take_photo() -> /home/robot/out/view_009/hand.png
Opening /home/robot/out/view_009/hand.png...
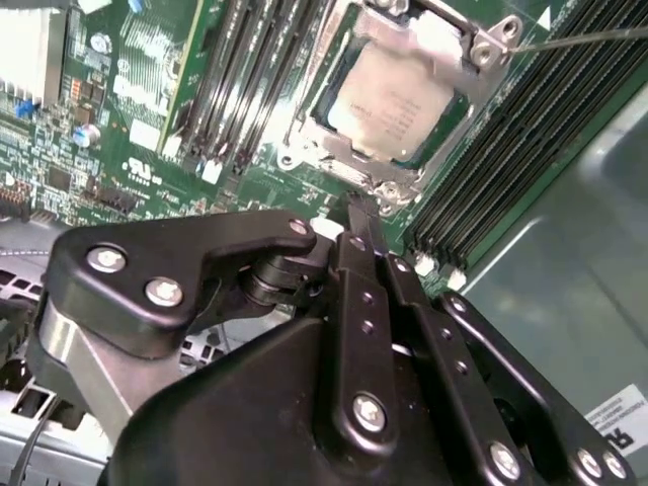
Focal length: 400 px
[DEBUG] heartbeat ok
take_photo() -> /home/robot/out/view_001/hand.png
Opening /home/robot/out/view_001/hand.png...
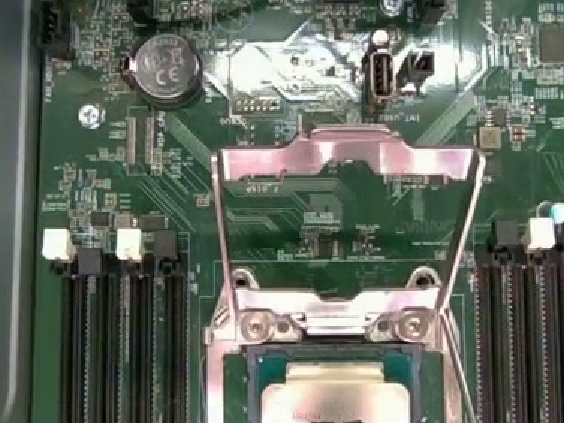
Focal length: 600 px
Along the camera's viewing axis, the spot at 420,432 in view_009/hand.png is 7.5 cm out.
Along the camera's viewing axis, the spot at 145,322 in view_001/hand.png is 17.8 cm out.
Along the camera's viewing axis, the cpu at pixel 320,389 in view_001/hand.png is 17.1 cm out.
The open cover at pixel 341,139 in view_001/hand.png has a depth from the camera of 12.8 cm.
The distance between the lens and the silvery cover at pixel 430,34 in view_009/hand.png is 15.5 cm.
